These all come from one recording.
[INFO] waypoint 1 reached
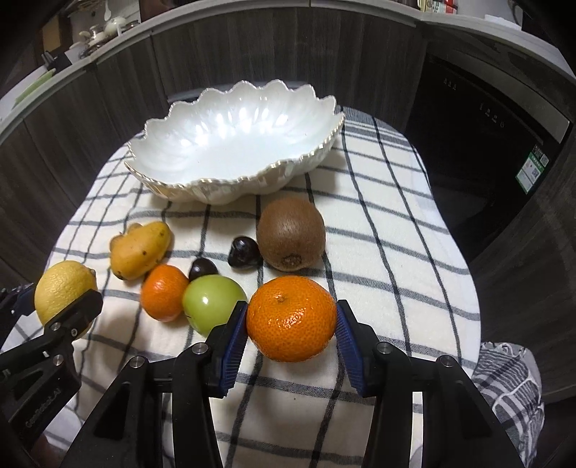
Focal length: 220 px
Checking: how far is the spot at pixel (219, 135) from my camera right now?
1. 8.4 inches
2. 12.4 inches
2. 12.4 inches

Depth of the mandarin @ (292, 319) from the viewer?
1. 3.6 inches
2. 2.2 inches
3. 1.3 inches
1. 3.6 inches

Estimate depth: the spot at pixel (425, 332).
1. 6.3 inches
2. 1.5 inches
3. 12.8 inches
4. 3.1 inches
1. 6.3 inches

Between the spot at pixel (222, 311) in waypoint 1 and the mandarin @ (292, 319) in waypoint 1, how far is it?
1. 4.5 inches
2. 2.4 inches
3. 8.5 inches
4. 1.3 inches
2. 2.4 inches

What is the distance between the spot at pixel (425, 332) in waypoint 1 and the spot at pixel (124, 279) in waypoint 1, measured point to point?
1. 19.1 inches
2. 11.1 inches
2. 11.1 inches

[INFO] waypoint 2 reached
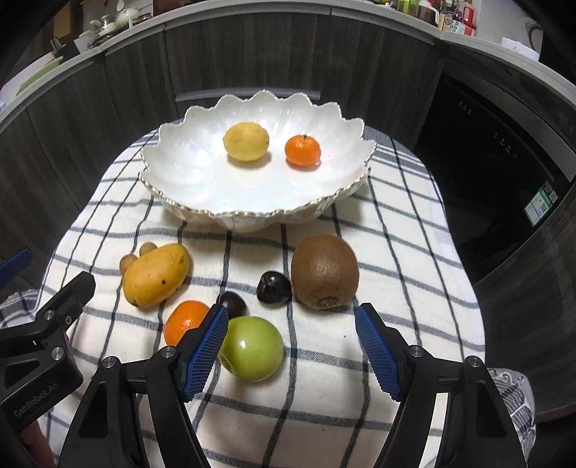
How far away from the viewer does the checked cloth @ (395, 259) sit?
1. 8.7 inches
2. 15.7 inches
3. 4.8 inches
1. 8.7 inches

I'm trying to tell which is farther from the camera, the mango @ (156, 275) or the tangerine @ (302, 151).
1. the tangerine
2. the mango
1. the tangerine

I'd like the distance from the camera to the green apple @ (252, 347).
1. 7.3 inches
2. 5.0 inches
2. 5.0 inches

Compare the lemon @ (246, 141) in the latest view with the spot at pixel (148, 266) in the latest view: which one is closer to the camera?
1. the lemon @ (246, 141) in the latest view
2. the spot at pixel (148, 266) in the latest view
2. the spot at pixel (148, 266) in the latest view

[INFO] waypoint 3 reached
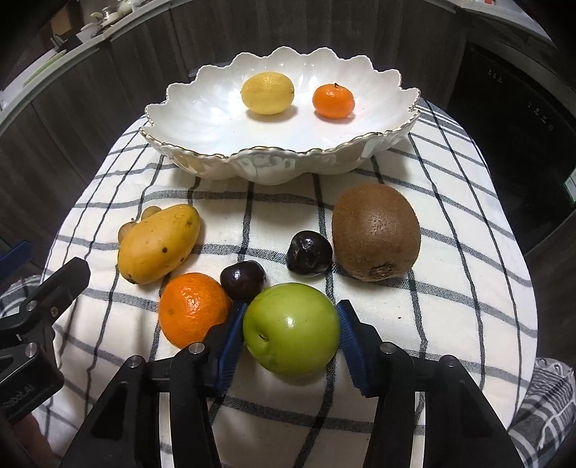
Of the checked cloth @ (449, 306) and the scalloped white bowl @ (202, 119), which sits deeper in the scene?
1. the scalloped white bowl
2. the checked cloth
1. the scalloped white bowl

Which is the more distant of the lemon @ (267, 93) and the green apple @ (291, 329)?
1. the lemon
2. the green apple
1. the lemon

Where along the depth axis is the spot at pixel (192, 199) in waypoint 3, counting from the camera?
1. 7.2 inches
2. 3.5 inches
1. 7.2 inches

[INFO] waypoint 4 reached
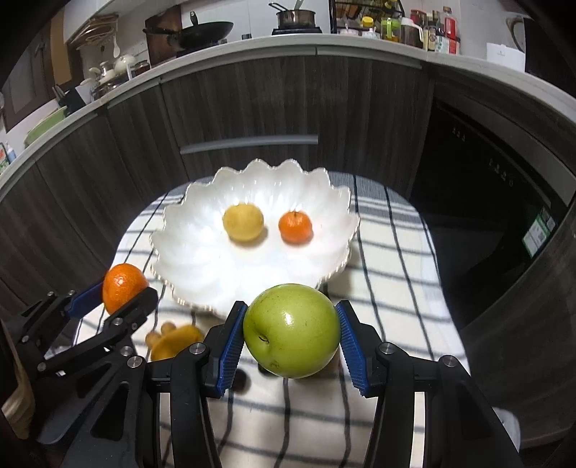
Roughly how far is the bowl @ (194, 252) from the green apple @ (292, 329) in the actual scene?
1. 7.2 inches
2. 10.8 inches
2. 10.8 inches

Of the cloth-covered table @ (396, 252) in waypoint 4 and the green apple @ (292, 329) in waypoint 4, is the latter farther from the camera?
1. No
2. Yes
1. No

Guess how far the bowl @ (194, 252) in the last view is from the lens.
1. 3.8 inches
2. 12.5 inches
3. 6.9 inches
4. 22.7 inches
2. 12.5 inches

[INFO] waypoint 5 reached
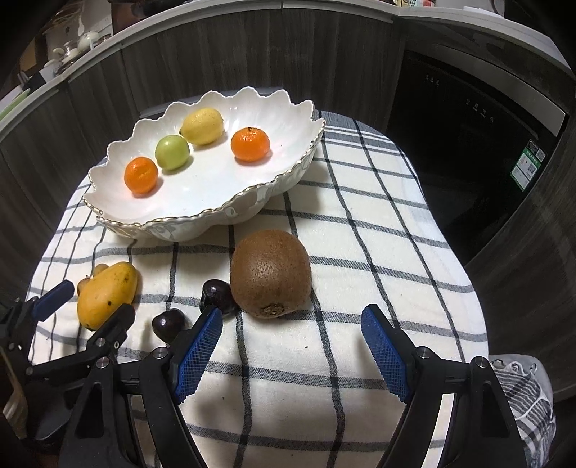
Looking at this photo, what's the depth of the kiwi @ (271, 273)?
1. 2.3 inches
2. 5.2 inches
2. 5.2 inches

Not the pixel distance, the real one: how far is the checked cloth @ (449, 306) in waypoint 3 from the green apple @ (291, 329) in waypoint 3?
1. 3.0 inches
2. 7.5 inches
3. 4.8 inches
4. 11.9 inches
3. 4.8 inches

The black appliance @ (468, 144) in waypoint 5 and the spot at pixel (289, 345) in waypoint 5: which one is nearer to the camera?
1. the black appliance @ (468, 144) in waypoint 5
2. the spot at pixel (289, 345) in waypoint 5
2. the spot at pixel (289, 345) in waypoint 5

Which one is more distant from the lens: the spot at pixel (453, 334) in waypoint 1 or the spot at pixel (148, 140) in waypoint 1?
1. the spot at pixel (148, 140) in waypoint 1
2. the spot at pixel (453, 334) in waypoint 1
1. the spot at pixel (148, 140) in waypoint 1

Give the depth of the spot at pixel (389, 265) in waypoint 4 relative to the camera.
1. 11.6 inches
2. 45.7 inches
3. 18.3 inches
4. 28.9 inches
1. 11.6 inches

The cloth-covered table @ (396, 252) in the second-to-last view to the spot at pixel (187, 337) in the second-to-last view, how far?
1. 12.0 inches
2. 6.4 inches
1. 12.0 inches

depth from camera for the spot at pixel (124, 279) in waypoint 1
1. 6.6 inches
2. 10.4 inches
1. 6.6 inches

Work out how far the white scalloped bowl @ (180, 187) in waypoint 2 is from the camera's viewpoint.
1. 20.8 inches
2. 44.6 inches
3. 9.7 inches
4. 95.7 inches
3. 9.7 inches

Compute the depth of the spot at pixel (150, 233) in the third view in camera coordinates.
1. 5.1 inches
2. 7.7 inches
1. 5.1 inches

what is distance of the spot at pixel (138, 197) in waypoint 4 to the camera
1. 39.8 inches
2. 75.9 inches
1. 39.8 inches

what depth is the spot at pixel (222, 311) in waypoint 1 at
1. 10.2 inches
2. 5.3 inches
2. 5.3 inches

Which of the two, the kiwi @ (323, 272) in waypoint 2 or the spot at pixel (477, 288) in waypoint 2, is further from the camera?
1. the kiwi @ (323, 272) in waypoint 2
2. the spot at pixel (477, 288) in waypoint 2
2. the spot at pixel (477, 288) in waypoint 2

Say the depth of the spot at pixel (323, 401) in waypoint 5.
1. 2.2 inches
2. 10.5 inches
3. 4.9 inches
3. 4.9 inches

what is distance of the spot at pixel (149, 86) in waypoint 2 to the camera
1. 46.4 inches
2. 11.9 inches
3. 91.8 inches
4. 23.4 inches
4. 23.4 inches

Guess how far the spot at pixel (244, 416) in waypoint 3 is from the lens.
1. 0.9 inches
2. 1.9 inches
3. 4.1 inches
3. 4.1 inches

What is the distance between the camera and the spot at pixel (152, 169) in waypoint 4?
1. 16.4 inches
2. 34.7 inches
2. 34.7 inches

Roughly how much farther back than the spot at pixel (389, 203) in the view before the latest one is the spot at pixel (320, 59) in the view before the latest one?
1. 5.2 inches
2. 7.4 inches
1. 5.2 inches

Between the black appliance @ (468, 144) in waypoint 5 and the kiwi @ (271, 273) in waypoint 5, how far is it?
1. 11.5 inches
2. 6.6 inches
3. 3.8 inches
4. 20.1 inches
4. 20.1 inches

